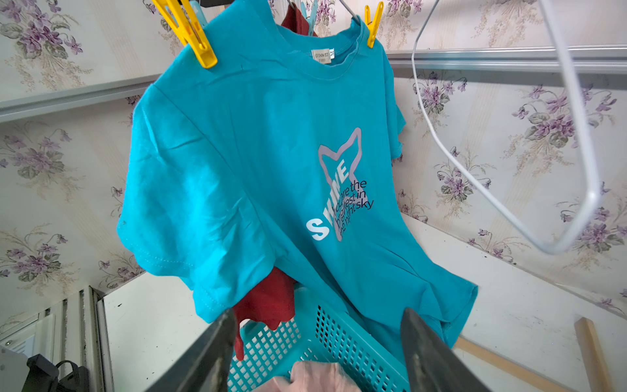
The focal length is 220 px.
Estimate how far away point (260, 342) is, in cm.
34.1
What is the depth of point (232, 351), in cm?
9.6
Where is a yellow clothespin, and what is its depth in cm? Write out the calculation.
Position in the image: (190, 33)
Opposite edges: (177, 36), (199, 22)
Span in pixels = sqrt((199 - 177)**2 + (36 - 22)**2) = 26 px
Actual span ~ 1.9 cm
Distance from the camera = focal length * actual span / span in pixels = 220 * 1.9 / 26 = 16.1 cm
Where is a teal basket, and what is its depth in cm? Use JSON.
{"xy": [323, 336], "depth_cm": 37.6}
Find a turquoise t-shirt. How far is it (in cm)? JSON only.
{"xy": [260, 185], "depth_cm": 23.2}
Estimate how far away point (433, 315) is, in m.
0.388
